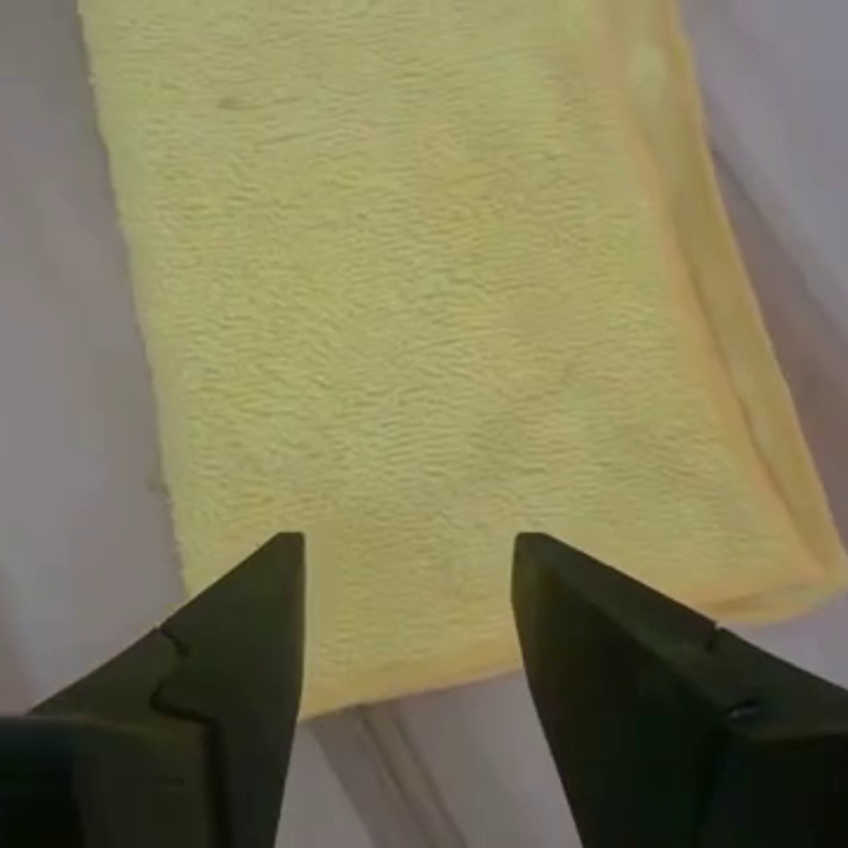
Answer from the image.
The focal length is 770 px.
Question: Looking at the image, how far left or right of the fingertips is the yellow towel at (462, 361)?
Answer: 0.020 m right

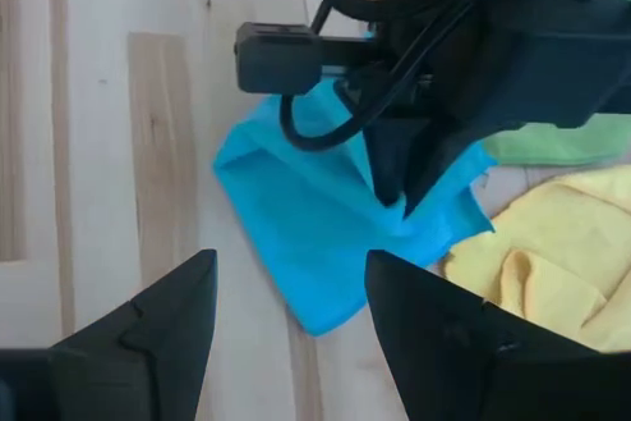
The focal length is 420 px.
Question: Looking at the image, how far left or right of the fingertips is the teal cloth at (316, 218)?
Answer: 0.030 m right

